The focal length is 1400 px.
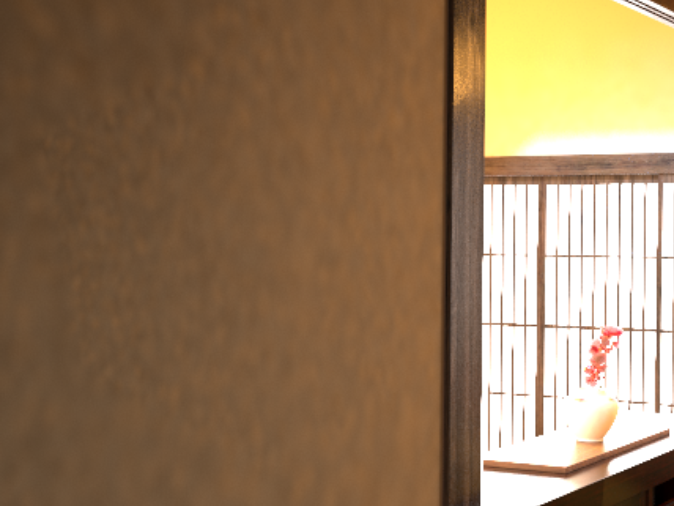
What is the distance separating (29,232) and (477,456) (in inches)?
65.6

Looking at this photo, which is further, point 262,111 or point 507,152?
point 507,152

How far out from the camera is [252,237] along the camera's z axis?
2630mm

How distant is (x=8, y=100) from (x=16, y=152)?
77mm

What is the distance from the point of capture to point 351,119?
294 centimetres

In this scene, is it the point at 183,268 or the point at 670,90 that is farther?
the point at 670,90

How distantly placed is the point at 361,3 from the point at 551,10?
183 inches

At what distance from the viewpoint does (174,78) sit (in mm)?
2418

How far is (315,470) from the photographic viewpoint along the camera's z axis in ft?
9.30

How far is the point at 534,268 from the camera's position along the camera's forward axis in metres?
9.73

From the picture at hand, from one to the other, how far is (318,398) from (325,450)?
4.5 inches

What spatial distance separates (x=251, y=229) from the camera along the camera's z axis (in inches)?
103

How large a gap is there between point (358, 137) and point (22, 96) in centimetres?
100

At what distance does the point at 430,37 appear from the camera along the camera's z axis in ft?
10.7

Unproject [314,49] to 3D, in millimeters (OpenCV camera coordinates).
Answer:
(-45, -407, 2810)

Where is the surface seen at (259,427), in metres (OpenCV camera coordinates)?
(-0.15, 0.33, 2.66)

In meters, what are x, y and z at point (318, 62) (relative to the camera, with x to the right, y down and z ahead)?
(-0.04, -0.38, 2.83)

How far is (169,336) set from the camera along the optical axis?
242 cm

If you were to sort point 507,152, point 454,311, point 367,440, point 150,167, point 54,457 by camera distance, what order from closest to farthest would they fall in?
point 54,457, point 150,167, point 367,440, point 454,311, point 507,152

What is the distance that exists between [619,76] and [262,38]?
4.88 metres

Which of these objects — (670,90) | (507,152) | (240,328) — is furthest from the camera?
(507,152)

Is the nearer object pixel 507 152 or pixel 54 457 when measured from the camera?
pixel 54 457

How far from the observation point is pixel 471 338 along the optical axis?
3.43m
